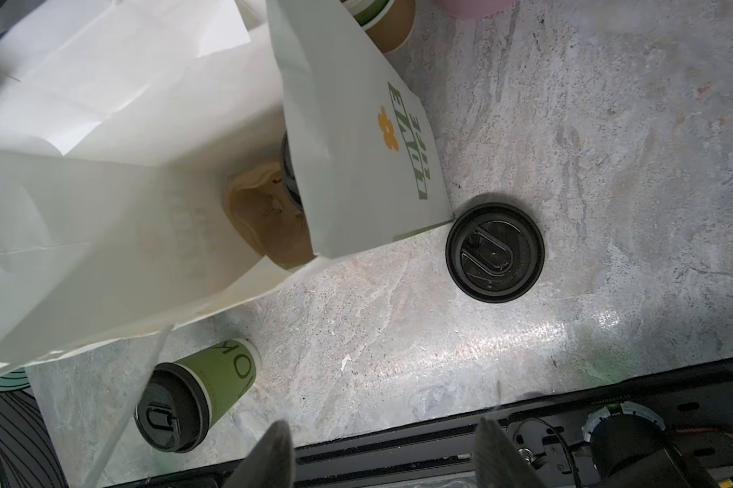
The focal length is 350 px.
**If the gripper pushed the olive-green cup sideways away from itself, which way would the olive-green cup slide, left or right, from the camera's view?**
Left.

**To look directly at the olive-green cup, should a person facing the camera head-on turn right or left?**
Right.

